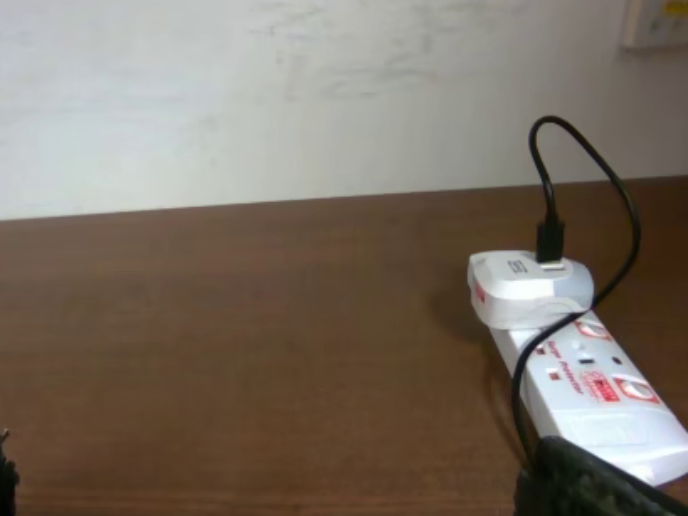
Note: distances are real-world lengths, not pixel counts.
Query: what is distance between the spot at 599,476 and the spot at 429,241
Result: Close to 455 millimeters.
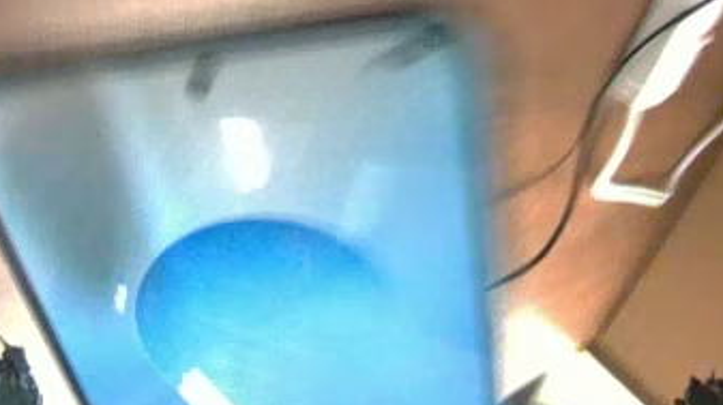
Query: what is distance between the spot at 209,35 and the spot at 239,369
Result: Close to 159 millimeters.
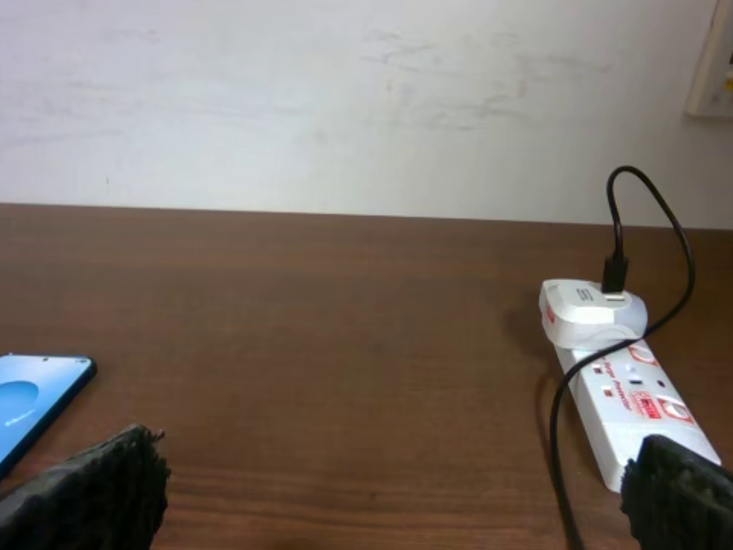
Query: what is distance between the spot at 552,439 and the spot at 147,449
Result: Close to 281 millimeters.
